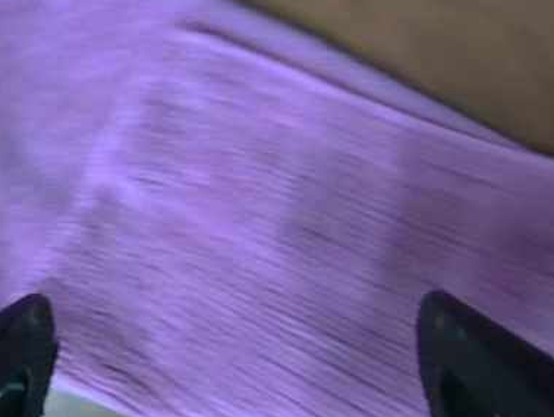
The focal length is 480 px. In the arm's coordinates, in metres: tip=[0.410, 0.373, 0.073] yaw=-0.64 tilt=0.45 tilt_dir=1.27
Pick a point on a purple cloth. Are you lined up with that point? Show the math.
Purple cloth: pixel (214, 187)
Spot straight below the gripper: (264, 252)
Error right in the image ≈ -0.017 m
Error up in the image ≈ 0.023 m
Image right, in the arm's axes = (cos(yaw), sin(yaw)) = (cos(-0.64), sin(-0.64)) = (0.802, -0.597)
Image up, in the arm's axes = (-sin(yaw), cos(yaw)) = (0.597, 0.802)
Move = error right × image right + error up × image up = -0.017 × (0.802, -0.597) + 0.023 × (0.597, 0.802) = (0.000, 0.029) m
Target = tip + move = (0.410, 0.373) + (0.000, 0.029) = (0.410, 0.402) m
Distance to move = √(0.000² + 0.029²) = 0.029 m
Lined up (within 0.02 m)? 0.029 ≥ 0.02, so no
